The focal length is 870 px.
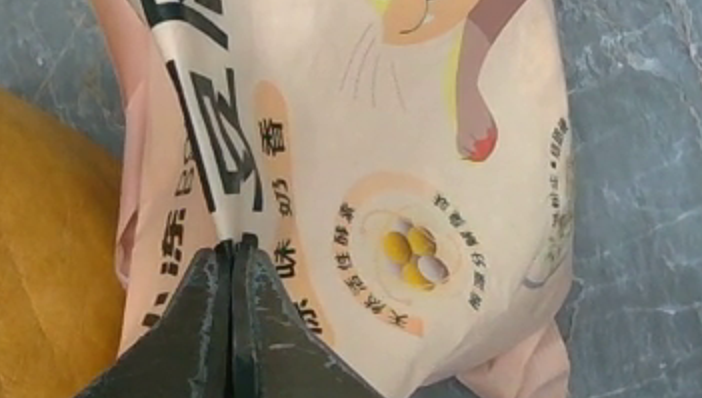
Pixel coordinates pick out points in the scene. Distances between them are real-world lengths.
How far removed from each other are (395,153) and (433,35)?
0.03m

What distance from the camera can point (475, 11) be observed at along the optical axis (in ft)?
0.69

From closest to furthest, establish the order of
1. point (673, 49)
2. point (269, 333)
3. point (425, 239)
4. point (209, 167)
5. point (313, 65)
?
1. point (269, 333)
2. point (209, 167)
3. point (313, 65)
4. point (425, 239)
5. point (673, 49)

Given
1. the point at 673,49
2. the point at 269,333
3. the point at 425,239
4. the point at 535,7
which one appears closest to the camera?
the point at 269,333

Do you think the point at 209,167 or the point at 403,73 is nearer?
the point at 209,167

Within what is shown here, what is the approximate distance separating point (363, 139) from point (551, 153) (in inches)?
2.64

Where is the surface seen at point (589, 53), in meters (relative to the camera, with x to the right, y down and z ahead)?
(0.076, -0.048, 0.291)

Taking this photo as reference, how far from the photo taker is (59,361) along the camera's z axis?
0.641ft

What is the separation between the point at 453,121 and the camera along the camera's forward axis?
20.3 centimetres

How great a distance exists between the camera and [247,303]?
11.5 cm

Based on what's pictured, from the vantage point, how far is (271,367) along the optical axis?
0.09 meters

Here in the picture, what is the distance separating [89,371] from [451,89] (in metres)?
0.11

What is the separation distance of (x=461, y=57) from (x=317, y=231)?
0.06m

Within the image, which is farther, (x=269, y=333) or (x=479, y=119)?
(x=479, y=119)

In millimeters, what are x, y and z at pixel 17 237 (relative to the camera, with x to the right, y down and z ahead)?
(-82, 9, 203)

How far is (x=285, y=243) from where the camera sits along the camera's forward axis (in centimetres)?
16.2

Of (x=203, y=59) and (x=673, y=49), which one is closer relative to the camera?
(x=203, y=59)

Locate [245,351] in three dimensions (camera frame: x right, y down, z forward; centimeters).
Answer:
(-1.2, 1.7, 9.9)

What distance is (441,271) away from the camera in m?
0.19

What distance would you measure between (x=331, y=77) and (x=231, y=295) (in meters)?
0.07

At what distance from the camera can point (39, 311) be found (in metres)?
0.20

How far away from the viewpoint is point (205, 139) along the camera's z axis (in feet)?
0.46

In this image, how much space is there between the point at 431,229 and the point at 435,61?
39 millimetres
